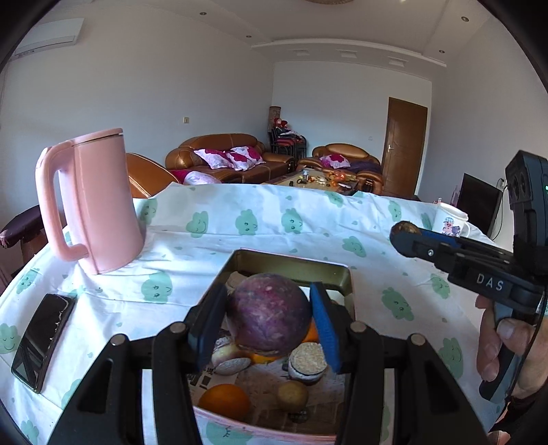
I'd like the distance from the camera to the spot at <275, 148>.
Approximately 4058mm.
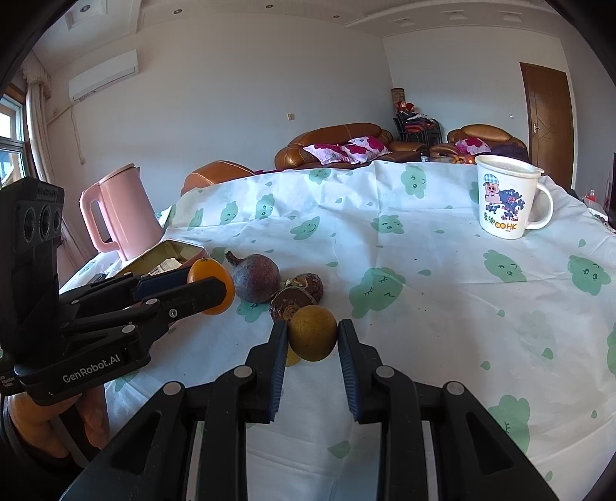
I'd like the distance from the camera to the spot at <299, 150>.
Approximately 2489mm.
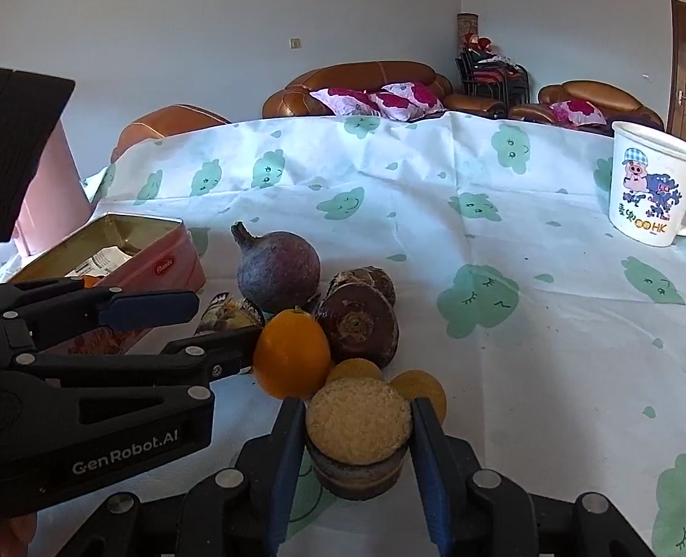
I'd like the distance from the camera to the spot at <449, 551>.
Approximately 57mm.
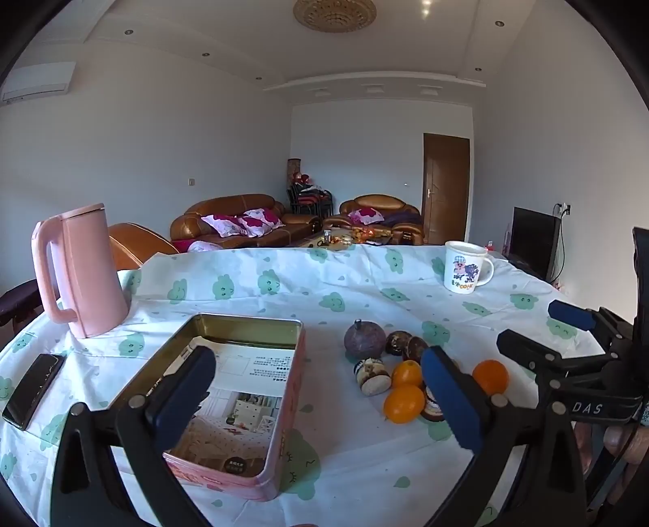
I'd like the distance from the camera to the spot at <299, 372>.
Approximately 245mm.
